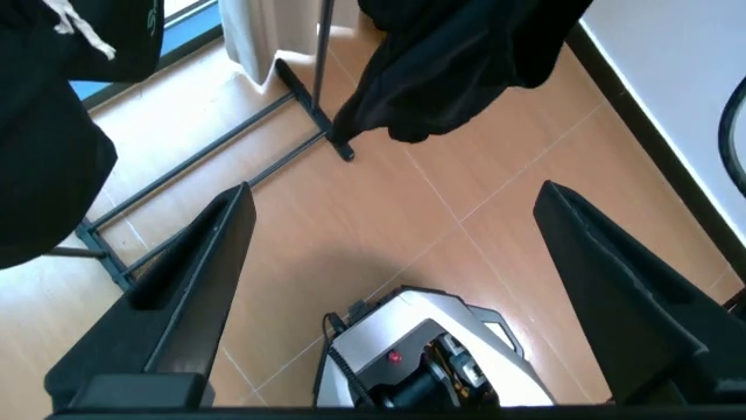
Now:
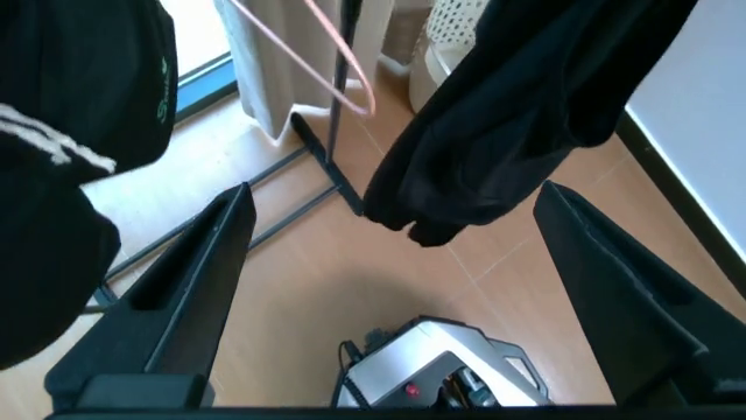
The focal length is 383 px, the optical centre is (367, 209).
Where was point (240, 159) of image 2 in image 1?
[226, 106]
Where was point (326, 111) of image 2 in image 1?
[312, 57]
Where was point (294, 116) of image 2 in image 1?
[278, 62]
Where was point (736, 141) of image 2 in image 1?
[703, 80]
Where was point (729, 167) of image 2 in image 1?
[696, 106]
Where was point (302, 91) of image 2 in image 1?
[287, 36]
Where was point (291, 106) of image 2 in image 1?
[276, 52]
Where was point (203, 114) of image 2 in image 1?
[186, 61]
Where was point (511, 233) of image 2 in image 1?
[494, 177]
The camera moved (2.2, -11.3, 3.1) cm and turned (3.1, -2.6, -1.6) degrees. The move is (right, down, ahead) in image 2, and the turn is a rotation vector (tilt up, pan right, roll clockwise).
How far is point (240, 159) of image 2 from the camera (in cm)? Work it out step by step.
Match in image 1: (226, 106)
Lens distortion: small
With the camera's turn undone = (226, 106) rotated by (-3.1, 2.6, 1.6) degrees = (250, 126)
Parallax in y = 126 − 159 = -33 px
Pixels from centre = 126 − 209 = -83 px
Depth = (focal length × move down − pixels from centre × move ahead) ÷ parallax = (383 × (-11.3) − (-83) × 3.1) ÷ (-33) = (-4327.9 − (-257.3)) ÷ (-33) = -4070.6 ÷ (-33) = 123.4 cm
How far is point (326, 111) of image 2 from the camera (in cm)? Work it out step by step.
Match in image 1: (312, 57)
Lens distortion: small
With the camera's turn undone = (312, 57) rotated by (-3.1, 2.6, 1.6) degrees = (334, 80)
Parallax in y = 80 − 111 = -31 px
Pixels from centre = 80 − 209 = -129 px
Depth = (focal length × move down − pixels from centre × move ahead) ÷ parallax = (383 × (-11.3) − (-129) × 3.1) ÷ (-31) = (-4327.9 − (-399.9)) ÷ (-31) = -3928 ÷ (-31) = 126.7 cm
